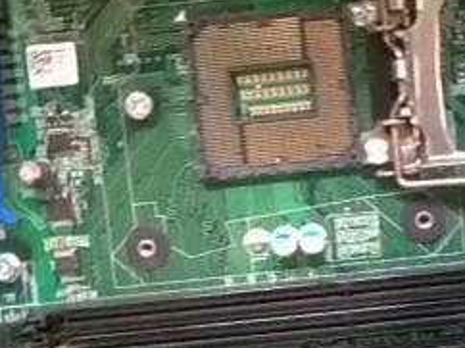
the square processor socket at x=273, y=83 width, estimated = 4.0 centimeters
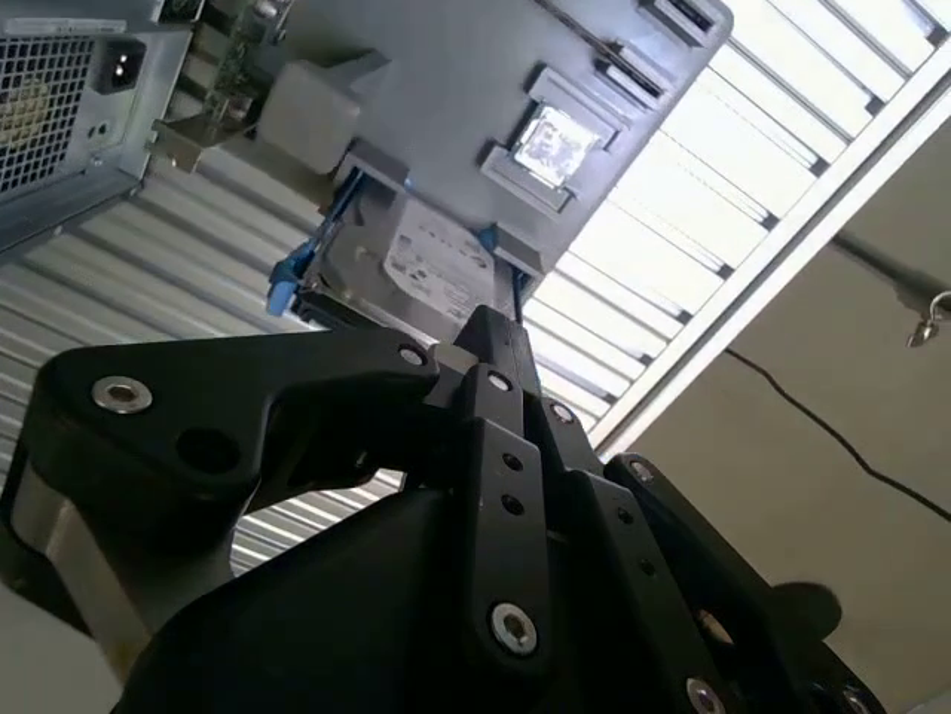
the square silver processor chip at x=553, y=148 width, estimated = 3.6 centimeters
